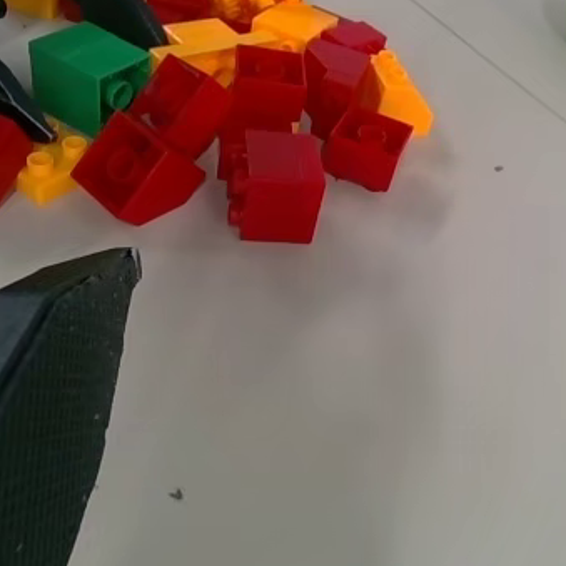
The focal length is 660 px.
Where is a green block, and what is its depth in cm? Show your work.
Position in the image: (89, 75)
Endpoints: (60, 119), (104, 31)
Size in pixels = √((104 − 60)² + (119 − 31)²) = 98 px
Actual size ≈ 4.1 cm
Depth = focal length × actual size / size in pixels = 660 × 4.1 / 98 = 27.6 cm
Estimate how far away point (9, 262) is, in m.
0.225
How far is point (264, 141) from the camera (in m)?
0.249
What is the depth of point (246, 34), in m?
0.310
